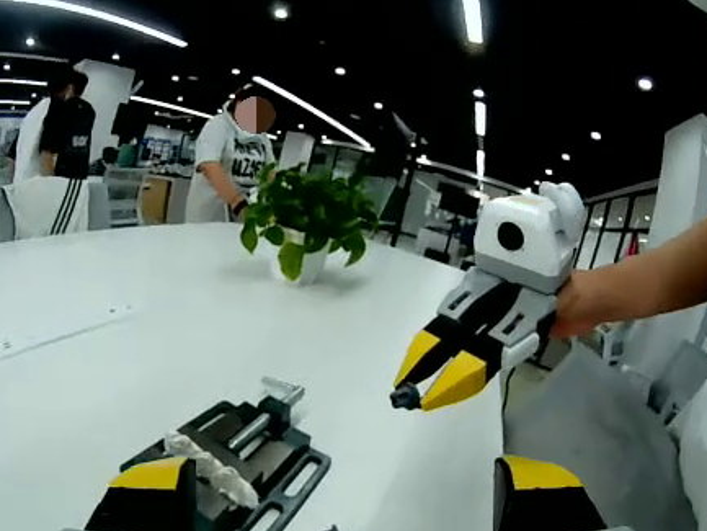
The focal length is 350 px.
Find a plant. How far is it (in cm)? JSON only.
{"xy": [324, 208], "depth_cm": 77.1}
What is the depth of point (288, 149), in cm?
599.5
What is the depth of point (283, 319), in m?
0.629
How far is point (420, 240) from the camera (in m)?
5.291
